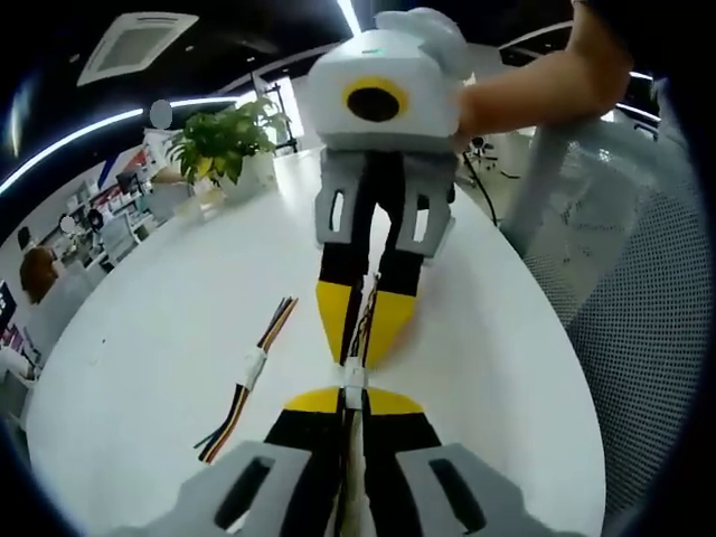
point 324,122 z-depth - 10 centimeters
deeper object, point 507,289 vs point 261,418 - point 507,289
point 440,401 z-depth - 12 centimeters
